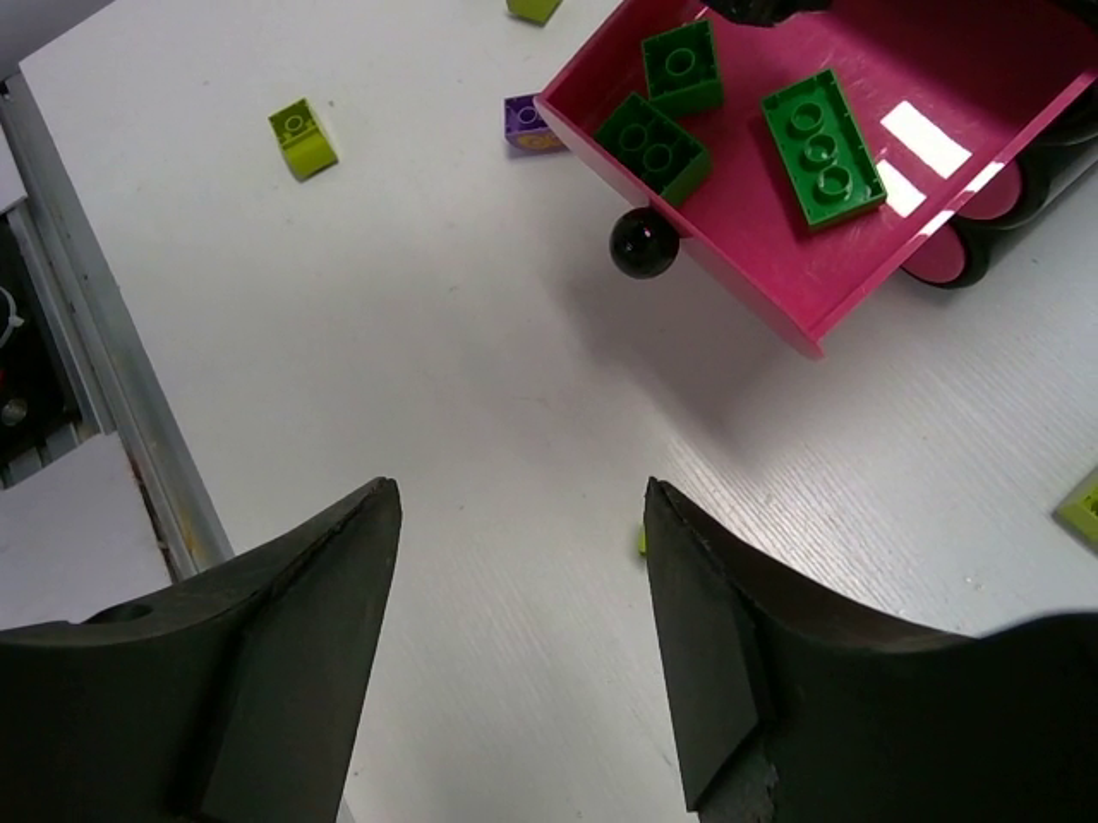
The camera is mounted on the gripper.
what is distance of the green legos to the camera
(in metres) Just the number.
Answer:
0.279
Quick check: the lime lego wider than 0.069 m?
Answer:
No
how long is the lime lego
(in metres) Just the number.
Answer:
0.054
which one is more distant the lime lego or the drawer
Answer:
lime lego
